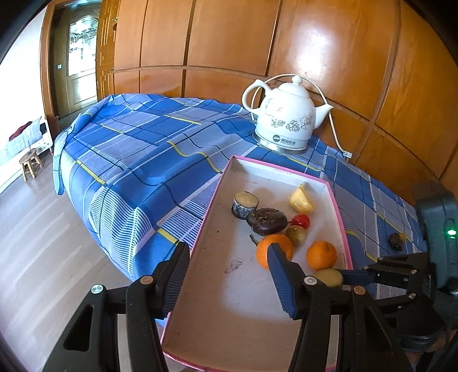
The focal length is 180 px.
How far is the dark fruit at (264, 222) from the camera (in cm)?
21.9
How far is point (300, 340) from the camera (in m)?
0.04
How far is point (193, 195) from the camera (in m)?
0.26
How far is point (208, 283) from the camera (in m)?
0.17
